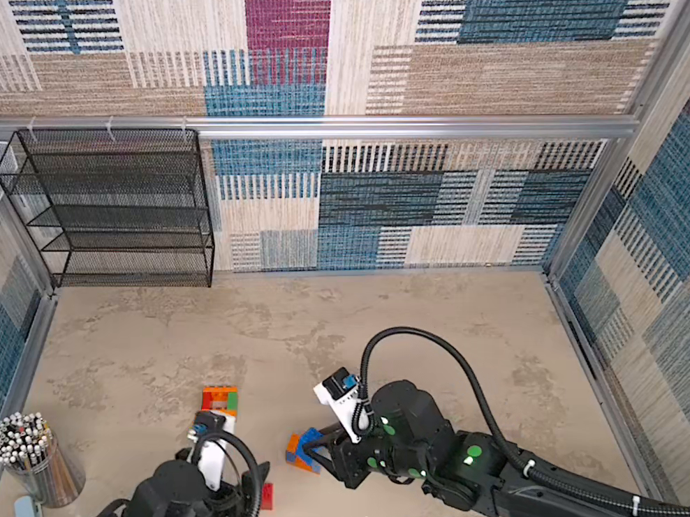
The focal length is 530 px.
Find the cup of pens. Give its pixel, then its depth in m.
(26, 444), 0.766 m
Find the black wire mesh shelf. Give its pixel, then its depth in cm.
(104, 207), 112.0 cm
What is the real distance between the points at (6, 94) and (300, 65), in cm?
51.4
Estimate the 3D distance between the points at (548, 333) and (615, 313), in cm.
12.8
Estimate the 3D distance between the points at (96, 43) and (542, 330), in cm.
102.1
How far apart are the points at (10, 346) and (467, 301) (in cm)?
100.0
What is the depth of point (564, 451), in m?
0.962
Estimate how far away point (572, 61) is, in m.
0.899
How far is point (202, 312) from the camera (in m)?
1.167
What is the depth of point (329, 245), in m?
1.219
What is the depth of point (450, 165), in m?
1.073
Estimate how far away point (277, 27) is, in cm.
84.4
